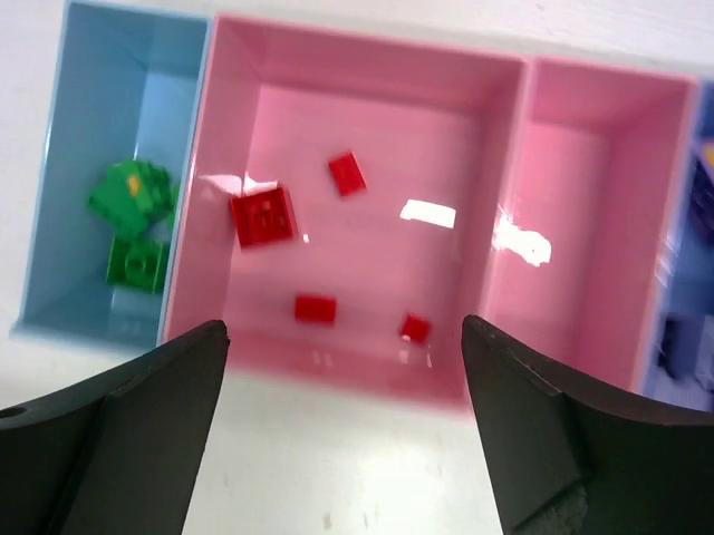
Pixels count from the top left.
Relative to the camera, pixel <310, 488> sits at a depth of 11 inches.
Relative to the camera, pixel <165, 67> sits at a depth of 10 inches.
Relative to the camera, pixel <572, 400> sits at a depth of 3 inches.
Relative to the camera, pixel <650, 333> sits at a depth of 8 inches.
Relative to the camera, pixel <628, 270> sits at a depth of 9 inches.
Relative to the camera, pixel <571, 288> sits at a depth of 10 inches.
